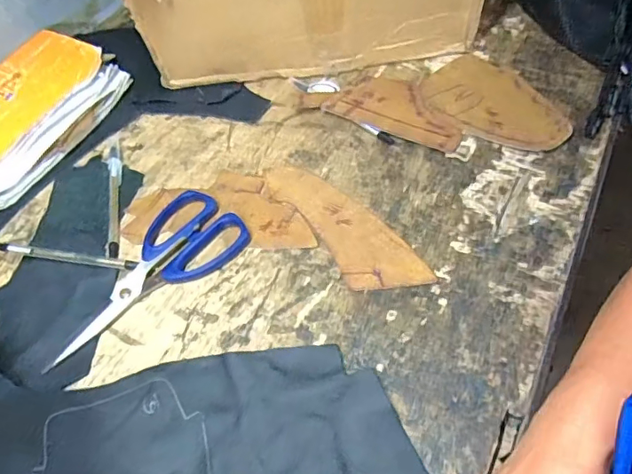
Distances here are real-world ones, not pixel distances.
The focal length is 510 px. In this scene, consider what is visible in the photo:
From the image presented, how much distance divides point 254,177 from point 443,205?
178 mm

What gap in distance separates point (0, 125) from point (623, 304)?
0.563m

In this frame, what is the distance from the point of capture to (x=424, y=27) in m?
0.528

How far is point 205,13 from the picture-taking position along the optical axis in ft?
1.584

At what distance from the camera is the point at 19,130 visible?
51.6 cm

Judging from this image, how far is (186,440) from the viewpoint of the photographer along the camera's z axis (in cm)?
35.5

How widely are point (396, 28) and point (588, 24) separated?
0.205 m

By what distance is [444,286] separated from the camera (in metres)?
0.398

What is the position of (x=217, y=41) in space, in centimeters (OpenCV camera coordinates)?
(-9.6, -19.4, 51.1)

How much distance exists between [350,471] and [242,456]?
0.237 ft

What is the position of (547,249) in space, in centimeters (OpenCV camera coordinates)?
(18.9, 1.0, 40.6)

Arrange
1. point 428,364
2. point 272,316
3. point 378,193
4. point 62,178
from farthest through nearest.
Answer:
point 62,178, point 378,193, point 272,316, point 428,364

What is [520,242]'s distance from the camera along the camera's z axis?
1.356 ft

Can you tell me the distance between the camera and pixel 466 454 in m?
0.327

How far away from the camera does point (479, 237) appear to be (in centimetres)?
42.1

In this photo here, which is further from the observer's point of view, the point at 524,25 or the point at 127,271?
the point at 524,25

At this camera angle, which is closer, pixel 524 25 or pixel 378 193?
pixel 378 193

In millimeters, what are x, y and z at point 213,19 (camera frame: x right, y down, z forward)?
(-96, -207, 489)

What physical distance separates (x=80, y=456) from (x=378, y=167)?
1.069 feet

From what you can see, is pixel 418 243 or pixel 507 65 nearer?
pixel 418 243

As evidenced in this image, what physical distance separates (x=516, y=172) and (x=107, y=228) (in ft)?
1.227

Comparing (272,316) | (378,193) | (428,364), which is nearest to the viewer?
(428,364)

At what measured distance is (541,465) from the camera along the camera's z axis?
26.3cm
